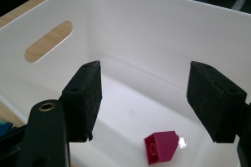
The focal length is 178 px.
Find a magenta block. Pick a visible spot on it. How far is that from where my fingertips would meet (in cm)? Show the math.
Where the fingertips would meet: at (143, 79), depth ≈ 11.2 cm
Magenta block: at (161, 146), depth ≈ 21.8 cm
Forward = object depth − fingertip depth = 21.8 − 11.2 = 10.6 cm
Right of the fingertips ≈ 3.0 cm
Down from the fingertips ≈ 8.9 cm
Total distance = √(forward² + right² + down²) = √(10.6² + 3.0² + 8.9²) = 14.2 cm
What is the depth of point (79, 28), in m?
0.28
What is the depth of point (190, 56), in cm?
23.5
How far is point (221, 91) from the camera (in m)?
0.07
